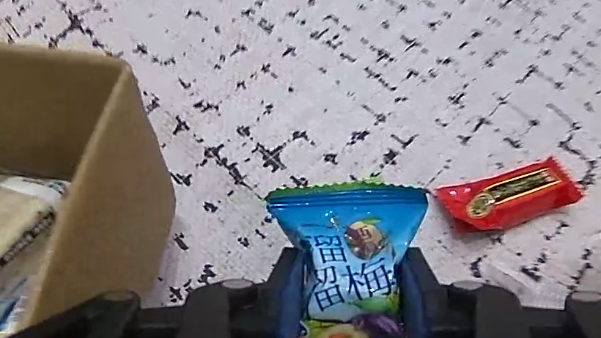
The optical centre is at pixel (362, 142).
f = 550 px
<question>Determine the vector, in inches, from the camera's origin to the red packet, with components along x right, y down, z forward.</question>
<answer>(2.9, 1.3, 9.6)</answer>
